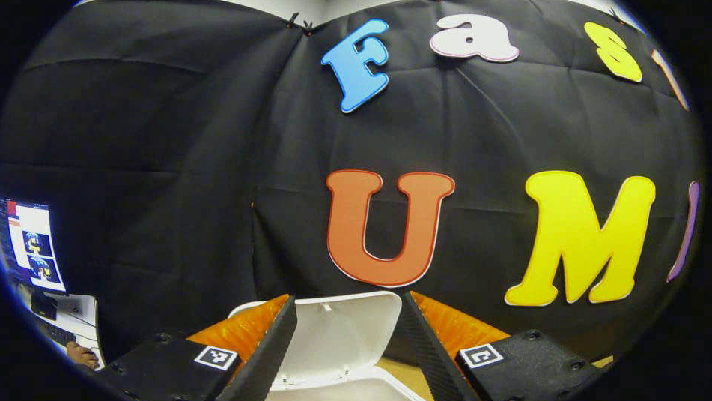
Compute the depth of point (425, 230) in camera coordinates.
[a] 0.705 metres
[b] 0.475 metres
b
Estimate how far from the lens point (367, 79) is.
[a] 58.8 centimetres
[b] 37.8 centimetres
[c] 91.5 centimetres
a
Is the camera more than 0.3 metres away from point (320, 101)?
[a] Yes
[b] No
a
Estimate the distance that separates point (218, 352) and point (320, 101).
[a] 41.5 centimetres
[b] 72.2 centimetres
b
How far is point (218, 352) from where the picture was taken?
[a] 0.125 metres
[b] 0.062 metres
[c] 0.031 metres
b
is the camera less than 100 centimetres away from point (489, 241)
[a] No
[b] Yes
b
